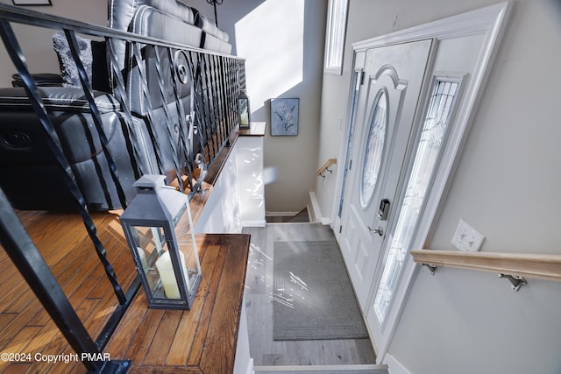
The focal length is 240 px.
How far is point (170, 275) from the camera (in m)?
0.762
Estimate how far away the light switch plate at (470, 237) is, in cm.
99.7
